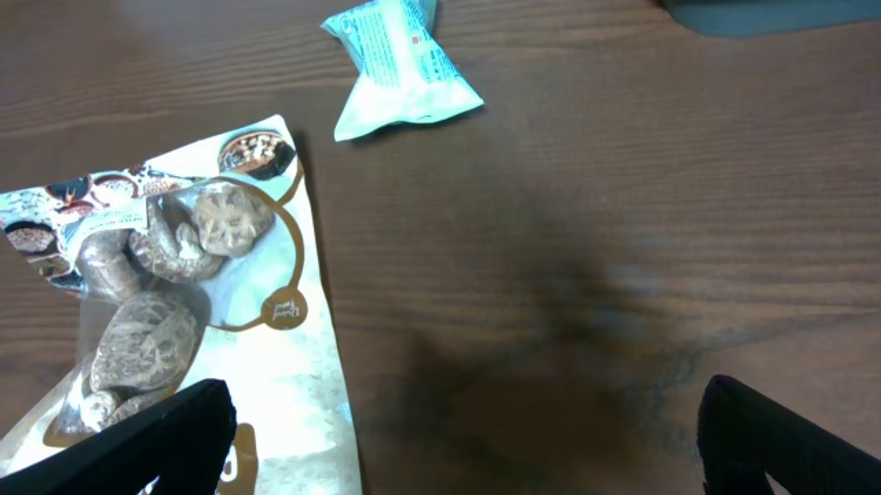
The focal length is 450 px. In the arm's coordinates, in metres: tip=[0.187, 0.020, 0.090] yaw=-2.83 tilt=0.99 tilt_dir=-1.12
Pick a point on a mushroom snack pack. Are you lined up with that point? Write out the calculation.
Mushroom snack pack: at (172, 238)
Spot straight below the gripper: (492, 452)
Offset right in the picture ≈ -0.153 m
Offset up in the picture ≈ 0.098 m
Picture right, in the arm's axes = (cos(yaw), sin(yaw)) = (cos(-2.83), sin(-2.83)) = (-0.952, -0.307)
Picture up, in the arm's axes = (-sin(yaw), cos(yaw)) = (0.307, -0.952)
Move = offset right × picture right + offset up × picture up = -0.153 × (-0.952, -0.307) + 0.098 × (0.307, -0.952) = (0.176, -0.046) m
Target = tip + move = (0.187, 0.020) + (0.176, -0.046) = (0.363, -0.026) m
Length of the move = √(0.176² + (-0.046)²) = 0.182 m
Lined up (within 0.02 m)? 0.182 ≥ 0.02, so no
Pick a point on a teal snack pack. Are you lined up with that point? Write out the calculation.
Teal snack pack: at (415, 90)
Spot straight below the gripper: (492, 452)
Offset right in the picture ≈ -0.032 m
Offset up in the picture ≈ 0.188 m
Picture right, in the arm's axes = (cos(yaw), sin(yaw)) = (cos(-2.83), sin(-2.83)) = (-0.952, -0.307)
Picture up, in the arm's axes = (-sin(yaw), cos(yaw)) = (0.307, -0.952)
Move = offset right × picture right + offset up × picture up = -0.032 × (-0.952, -0.307) + 0.188 × (0.307, -0.952) = (0.088, -0.169) m
Target = tip + move = (0.187, 0.020) + (0.088, -0.169) = (0.275, -0.149) m
Length of the move = √(0.088² + (-0.169)²) = 0.191 m
Lined up (within 0.02 m)? 0.191 ≥ 0.02, so no
